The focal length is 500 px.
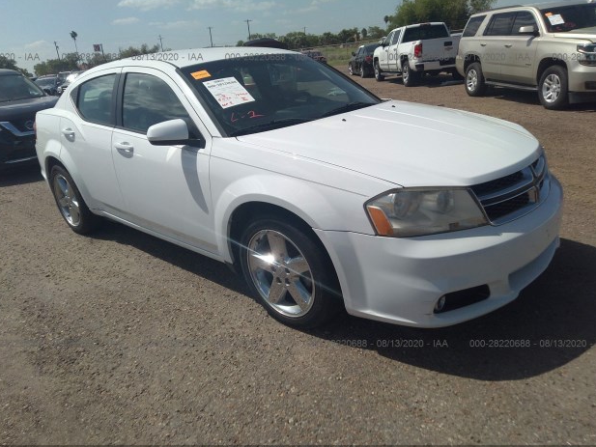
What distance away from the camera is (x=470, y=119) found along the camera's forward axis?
353 centimetres

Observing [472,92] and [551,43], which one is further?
[472,92]

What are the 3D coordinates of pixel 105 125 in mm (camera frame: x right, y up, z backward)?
(-1584, 804, -4141)

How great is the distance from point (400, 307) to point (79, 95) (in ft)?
12.1

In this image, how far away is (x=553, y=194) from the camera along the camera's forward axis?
3040 millimetres

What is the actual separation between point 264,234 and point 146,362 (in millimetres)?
1045

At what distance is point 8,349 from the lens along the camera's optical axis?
3312 mm

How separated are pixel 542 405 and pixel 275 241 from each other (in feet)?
5.35

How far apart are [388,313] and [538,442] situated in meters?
0.87

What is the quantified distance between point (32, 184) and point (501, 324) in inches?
283

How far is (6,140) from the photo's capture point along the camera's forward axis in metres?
7.83

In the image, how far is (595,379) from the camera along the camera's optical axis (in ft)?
8.04

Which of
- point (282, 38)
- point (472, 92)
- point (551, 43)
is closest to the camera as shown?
point (551, 43)

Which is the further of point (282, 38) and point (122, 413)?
point (282, 38)

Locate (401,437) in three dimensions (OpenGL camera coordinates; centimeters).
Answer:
(47, -97, -225)

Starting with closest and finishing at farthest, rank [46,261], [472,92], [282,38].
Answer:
1. [46,261]
2. [472,92]
3. [282,38]

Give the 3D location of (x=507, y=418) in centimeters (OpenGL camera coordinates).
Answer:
(96, -89, -228)

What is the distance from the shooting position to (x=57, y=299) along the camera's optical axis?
390cm

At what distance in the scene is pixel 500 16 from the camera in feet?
35.2

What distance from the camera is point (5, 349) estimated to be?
10.8 feet

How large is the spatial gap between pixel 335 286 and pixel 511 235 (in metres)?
0.96

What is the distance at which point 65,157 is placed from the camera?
465 cm

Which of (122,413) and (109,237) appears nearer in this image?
(122,413)
